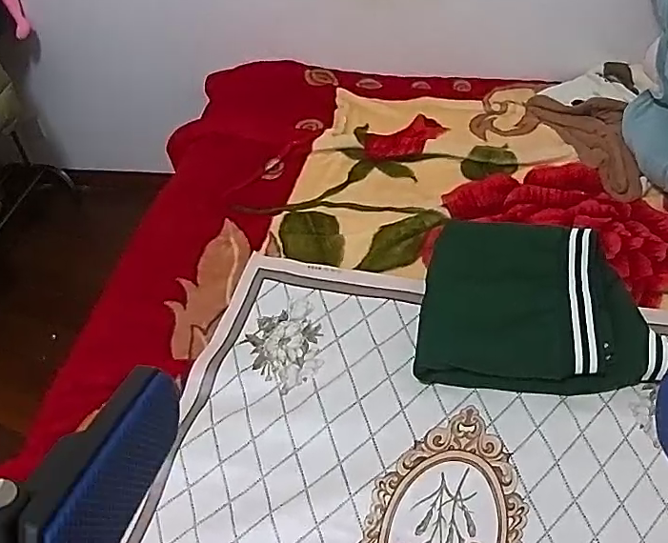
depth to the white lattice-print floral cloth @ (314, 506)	70.6 cm.
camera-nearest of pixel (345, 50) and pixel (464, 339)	Pixel (464, 339).
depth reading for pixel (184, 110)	162.0 cm.
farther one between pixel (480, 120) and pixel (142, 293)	Pixel (480, 120).
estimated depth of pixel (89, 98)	168.1 cm.
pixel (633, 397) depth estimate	71.5 cm.
